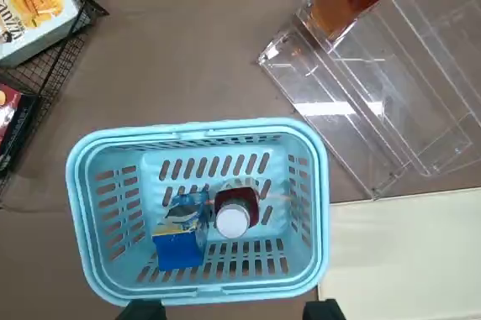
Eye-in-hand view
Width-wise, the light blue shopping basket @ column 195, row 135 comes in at 32.0 centimetres.
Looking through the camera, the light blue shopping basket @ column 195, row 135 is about 39.6 centimetres away.
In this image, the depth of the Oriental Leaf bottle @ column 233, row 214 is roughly 38.1 centimetres.
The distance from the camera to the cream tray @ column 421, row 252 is 60.5 centimetres.
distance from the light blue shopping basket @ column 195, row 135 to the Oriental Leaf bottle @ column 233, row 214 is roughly 10.8 centimetres
